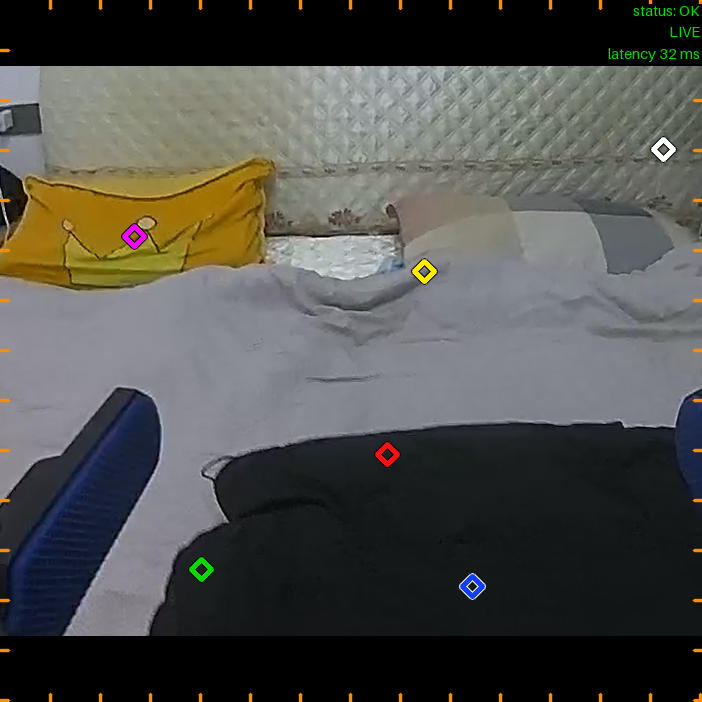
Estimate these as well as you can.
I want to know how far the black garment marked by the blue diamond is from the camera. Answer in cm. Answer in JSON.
{"value_cm": 40.3}
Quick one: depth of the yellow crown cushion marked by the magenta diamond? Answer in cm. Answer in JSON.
{"value_cm": 119.1}
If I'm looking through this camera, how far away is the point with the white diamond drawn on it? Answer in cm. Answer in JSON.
{"value_cm": 130.6}
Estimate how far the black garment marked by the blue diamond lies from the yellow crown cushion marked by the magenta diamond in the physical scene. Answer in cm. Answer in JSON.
{"value_cm": 102.3}
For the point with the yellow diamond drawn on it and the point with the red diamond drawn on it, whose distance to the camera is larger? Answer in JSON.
{"value": "point with the yellow diamond drawn on it"}
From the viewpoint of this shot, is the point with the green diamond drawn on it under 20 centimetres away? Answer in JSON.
{"value": false}
